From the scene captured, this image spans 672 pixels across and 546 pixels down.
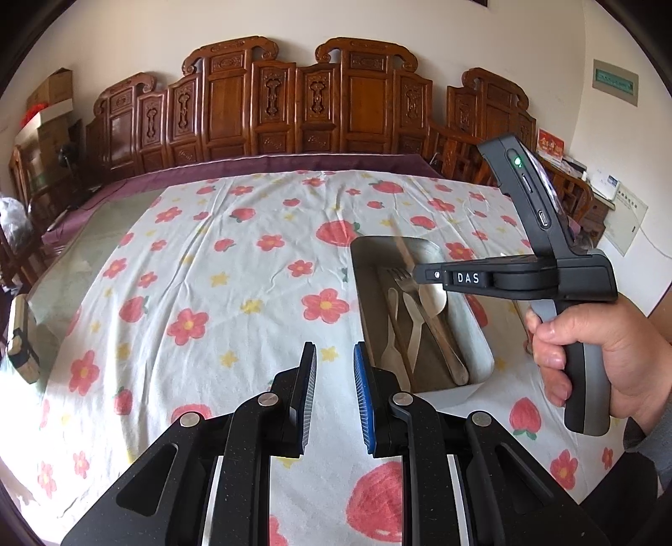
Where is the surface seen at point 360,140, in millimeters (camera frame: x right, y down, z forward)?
(124, -725, 1136)

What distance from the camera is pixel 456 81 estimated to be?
38.60 inches

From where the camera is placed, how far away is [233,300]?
1.006 ft

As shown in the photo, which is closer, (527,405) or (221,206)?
(527,405)

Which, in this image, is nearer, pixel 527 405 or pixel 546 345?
pixel 546 345

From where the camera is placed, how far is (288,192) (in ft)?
1.754

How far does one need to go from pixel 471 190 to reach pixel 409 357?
2.036 ft

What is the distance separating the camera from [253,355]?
254 mm

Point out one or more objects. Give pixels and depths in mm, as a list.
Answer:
- tray (483, 370): 209 mm

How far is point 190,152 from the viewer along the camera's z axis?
3.483 ft

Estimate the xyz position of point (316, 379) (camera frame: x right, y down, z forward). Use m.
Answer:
(-0.018, 0.091, 0.240)

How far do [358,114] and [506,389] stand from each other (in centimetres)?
127.7

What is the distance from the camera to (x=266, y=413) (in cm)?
7.4

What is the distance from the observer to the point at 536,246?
0.365 feet

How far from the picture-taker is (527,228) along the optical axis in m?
0.114

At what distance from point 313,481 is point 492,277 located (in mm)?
203

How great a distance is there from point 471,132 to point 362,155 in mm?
678

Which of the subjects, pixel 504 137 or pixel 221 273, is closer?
pixel 504 137
